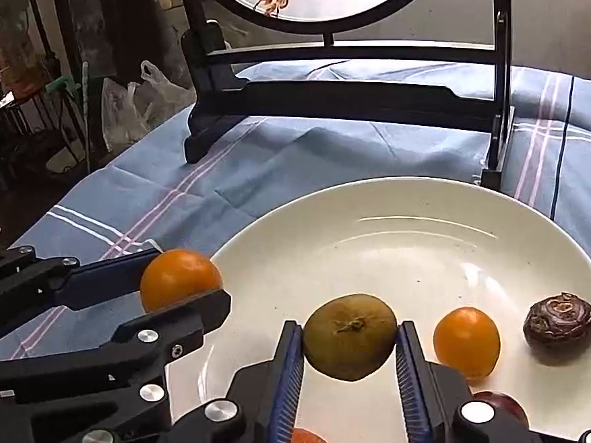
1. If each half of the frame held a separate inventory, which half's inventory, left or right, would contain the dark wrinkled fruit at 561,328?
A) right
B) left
A) right
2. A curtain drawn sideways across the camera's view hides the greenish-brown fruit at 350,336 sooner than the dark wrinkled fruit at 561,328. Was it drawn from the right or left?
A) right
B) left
B) left
